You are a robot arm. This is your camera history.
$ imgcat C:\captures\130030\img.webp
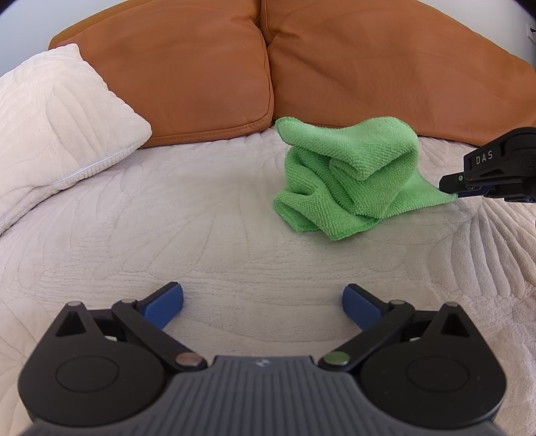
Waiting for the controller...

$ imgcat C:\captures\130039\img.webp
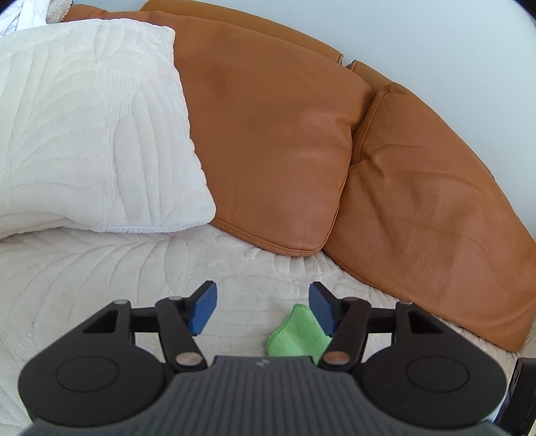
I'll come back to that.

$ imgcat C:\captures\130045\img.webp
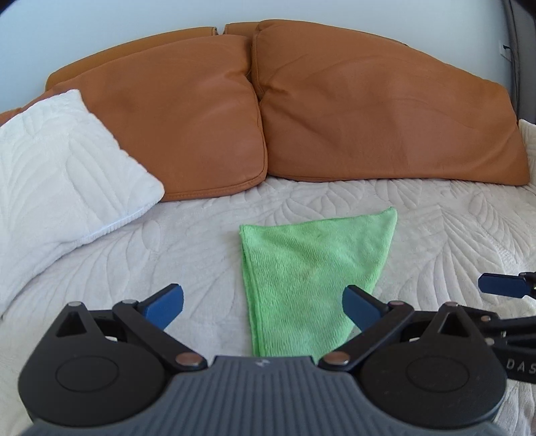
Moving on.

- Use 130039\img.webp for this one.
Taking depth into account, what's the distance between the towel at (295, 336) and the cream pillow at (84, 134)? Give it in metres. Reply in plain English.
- Going straight from the towel at (295, 336) to the cream pillow at (84, 134) covers 0.293 meters.
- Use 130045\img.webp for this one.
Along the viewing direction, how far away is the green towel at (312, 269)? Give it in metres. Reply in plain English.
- From where the picture was taken, the green towel at (312, 269) is about 0.254 meters away.
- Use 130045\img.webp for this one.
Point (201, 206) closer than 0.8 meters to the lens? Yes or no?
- Yes.
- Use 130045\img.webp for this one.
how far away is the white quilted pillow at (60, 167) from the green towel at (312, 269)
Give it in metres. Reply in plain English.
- The straight-line distance between the green towel at (312, 269) and the white quilted pillow at (60, 167) is 0.347 meters.
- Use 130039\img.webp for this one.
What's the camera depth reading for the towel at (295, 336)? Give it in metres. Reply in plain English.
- The distance from the camera to the towel at (295, 336) is 0.247 meters.
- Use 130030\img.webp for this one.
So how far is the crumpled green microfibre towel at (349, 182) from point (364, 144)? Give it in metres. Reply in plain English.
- The actual distance between the crumpled green microfibre towel at (349, 182) and point (364, 144) is close to 0.029 meters.
